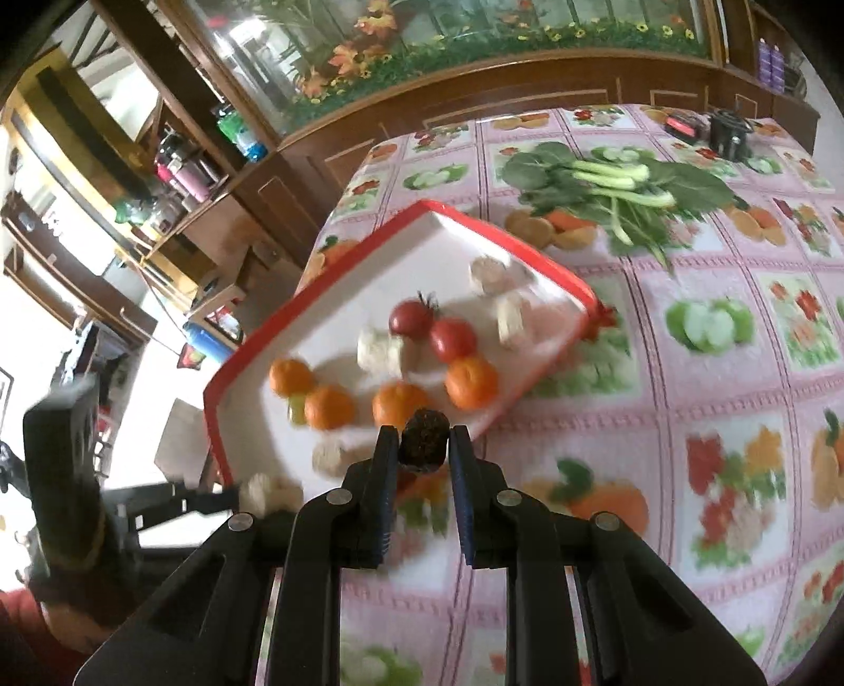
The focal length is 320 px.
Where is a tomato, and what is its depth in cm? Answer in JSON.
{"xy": [452, 334], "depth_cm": 20.4}
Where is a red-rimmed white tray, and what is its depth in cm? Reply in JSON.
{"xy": [426, 248], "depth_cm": 29.4}
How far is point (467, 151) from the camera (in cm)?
36.6
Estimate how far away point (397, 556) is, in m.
0.18
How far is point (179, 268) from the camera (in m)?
1.47
